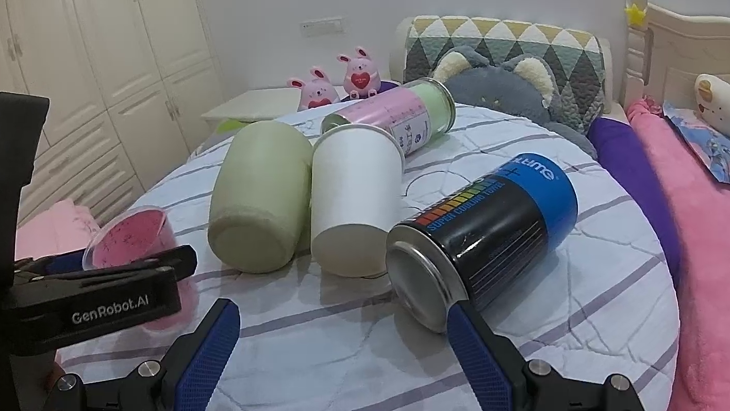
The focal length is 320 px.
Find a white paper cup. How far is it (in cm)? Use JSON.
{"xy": [357, 159], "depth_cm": 20.4}
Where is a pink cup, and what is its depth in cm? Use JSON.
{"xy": [136, 234], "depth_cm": 18.4}
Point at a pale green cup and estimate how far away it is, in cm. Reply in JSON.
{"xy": [260, 204], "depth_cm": 19.5}
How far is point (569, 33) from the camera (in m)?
0.68
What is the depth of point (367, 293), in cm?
19.3
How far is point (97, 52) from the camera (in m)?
1.17
